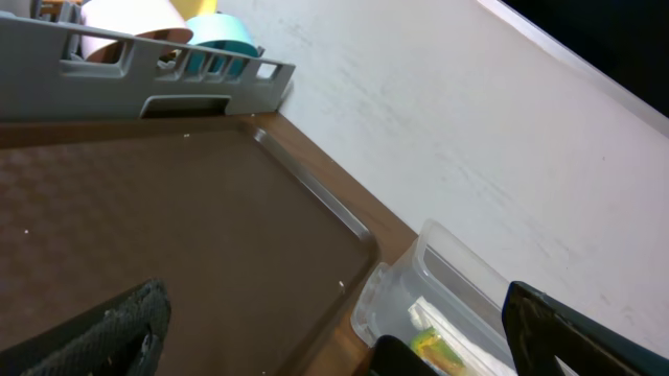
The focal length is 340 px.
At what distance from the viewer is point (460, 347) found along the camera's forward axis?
0.349 meters

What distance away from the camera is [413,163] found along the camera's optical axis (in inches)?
23.56

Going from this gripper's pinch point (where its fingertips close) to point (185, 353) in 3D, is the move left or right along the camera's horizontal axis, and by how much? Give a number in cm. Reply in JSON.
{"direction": "left", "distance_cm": 9.9}

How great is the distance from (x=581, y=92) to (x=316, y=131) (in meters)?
0.428

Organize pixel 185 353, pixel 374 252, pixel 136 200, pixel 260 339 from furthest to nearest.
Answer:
pixel 374 252, pixel 136 200, pixel 260 339, pixel 185 353

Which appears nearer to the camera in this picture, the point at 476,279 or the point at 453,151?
the point at 476,279

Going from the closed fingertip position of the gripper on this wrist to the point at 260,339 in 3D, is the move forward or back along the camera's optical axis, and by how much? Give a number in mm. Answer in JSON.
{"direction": "forward", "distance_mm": 174}

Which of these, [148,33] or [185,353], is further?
[148,33]

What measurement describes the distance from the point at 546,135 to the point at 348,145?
32.0cm

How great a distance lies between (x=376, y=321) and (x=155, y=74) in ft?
1.171

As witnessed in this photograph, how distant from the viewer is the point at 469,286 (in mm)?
417

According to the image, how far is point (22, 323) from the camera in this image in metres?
0.189

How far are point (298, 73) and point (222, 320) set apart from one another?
1.633 feet

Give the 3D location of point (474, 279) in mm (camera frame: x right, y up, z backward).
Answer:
(174, -113, -411)

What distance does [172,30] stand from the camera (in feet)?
1.169

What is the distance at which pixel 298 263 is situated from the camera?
0.366 meters

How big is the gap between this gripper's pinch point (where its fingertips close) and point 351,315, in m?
0.277

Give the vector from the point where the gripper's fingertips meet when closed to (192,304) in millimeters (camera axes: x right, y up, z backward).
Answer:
(-106, -56, -164)

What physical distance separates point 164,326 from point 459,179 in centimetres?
54.8

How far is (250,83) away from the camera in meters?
0.527

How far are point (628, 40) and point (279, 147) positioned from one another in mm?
521

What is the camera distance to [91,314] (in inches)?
3.02

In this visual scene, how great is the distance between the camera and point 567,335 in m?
0.067

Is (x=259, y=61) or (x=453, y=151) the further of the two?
(x=453, y=151)

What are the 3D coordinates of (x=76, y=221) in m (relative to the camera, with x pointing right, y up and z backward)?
(-0.192, -0.027, -0.253)

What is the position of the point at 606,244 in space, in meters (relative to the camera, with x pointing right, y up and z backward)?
(0.421, -0.089, -0.513)

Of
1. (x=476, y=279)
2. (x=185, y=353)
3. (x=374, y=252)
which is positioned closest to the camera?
(x=185, y=353)
